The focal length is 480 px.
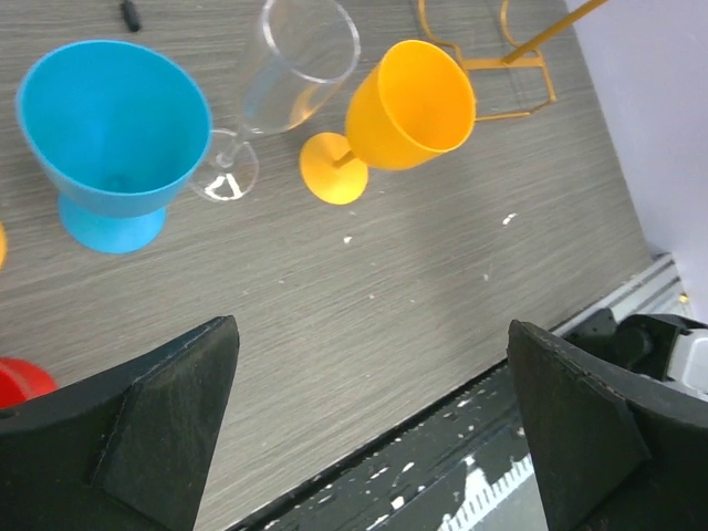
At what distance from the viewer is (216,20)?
1.474 ft

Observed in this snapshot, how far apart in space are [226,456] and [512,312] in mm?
360

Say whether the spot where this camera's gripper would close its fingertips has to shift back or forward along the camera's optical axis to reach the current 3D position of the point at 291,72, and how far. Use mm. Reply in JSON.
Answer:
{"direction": "forward", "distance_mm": 92}

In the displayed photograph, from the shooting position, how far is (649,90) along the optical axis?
0.701 m

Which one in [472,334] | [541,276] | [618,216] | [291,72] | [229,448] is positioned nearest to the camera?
[291,72]

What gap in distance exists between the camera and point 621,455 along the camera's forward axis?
77 mm

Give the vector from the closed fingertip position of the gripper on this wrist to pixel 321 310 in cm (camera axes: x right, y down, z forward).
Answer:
(-3.5, 2.4, 30.5)

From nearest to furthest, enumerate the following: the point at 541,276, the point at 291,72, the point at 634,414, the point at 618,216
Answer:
1. the point at 634,414
2. the point at 291,72
3. the point at 541,276
4. the point at 618,216

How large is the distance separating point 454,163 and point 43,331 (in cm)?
43.6

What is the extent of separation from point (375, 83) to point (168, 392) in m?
0.275

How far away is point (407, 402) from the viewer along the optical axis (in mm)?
482

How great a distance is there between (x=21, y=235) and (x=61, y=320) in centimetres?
6.7

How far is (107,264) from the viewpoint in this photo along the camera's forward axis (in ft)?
1.237

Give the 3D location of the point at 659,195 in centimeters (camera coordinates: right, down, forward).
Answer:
(49.3, -11.3, 73.9)

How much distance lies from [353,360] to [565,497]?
367mm

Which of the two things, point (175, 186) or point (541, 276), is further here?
point (541, 276)

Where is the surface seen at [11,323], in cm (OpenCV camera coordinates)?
(-23.9, 4.1, 34.4)

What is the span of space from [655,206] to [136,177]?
2.510 feet

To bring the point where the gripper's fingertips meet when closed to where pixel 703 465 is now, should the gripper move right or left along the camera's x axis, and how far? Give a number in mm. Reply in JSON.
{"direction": "right", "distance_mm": 39}

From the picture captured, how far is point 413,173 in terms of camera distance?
532 millimetres

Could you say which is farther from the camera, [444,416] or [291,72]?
[444,416]

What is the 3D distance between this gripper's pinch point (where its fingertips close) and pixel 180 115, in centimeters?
20.0

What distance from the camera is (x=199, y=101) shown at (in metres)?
0.263

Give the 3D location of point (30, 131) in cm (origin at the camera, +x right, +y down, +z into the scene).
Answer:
(-15.3, -6.3, 23.2)

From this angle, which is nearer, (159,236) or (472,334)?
(159,236)

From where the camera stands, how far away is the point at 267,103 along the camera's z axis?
278 mm

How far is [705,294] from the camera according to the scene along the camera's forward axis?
0.733 m
